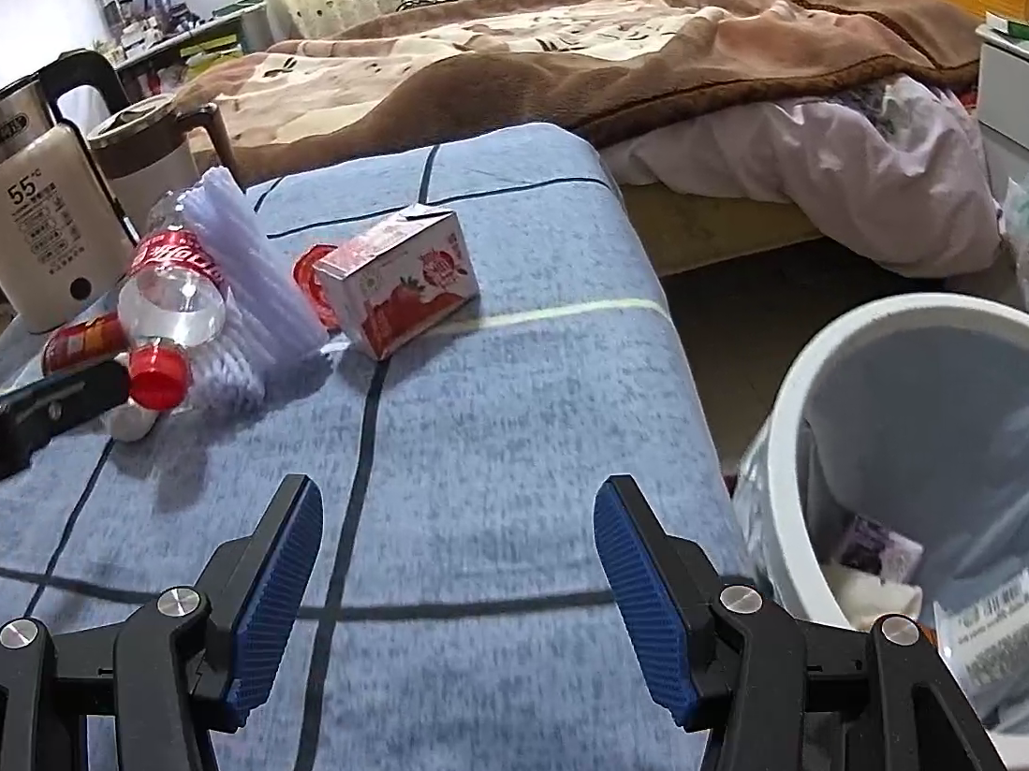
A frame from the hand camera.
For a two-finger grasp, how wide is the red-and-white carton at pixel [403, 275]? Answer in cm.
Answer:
About 7.5 centimetres.
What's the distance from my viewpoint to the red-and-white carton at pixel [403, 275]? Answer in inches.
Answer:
About 11.1 inches.
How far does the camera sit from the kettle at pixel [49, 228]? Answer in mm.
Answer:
About 403 millimetres.
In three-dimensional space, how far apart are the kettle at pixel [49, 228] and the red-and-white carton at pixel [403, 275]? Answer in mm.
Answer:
About 353 millimetres.
